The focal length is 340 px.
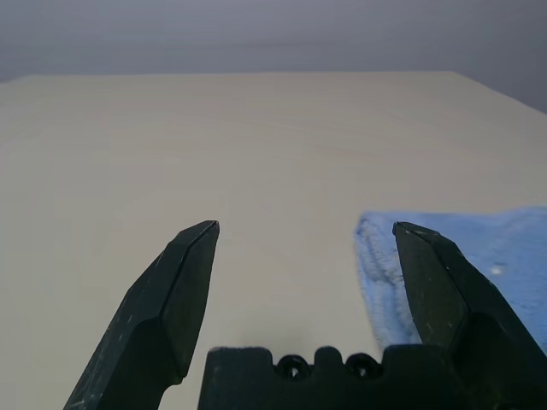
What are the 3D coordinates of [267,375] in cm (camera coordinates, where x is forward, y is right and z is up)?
(6.2, 0.0, -3.2)

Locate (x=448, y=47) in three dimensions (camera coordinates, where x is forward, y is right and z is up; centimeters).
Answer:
(74.6, 40.4, 35.4)

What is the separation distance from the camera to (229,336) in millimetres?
183

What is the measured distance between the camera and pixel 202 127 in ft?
1.644

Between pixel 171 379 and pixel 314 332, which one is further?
pixel 314 332

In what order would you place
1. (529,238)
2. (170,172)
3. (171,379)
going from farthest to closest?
(170,172) > (529,238) > (171,379)

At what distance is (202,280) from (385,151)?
0.356 m

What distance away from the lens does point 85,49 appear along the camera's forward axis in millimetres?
748

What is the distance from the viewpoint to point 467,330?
0.259 ft

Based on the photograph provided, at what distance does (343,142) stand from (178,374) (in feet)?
1.285

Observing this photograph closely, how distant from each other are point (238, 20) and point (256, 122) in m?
0.338

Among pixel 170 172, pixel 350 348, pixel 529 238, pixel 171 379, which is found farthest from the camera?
pixel 170 172

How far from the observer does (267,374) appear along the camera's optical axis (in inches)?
2.47

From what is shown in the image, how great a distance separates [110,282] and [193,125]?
33.6 cm

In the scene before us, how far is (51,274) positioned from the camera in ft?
0.746

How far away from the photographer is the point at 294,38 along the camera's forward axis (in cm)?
73.5

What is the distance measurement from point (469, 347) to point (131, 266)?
21.1 cm

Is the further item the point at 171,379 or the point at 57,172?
the point at 57,172

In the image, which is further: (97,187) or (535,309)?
(97,187)

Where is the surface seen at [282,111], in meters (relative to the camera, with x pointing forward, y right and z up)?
(0.563, 0.023, 0.157)

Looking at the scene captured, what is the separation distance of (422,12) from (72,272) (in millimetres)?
807

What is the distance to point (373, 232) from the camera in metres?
0.265

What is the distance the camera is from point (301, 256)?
24.1 cm
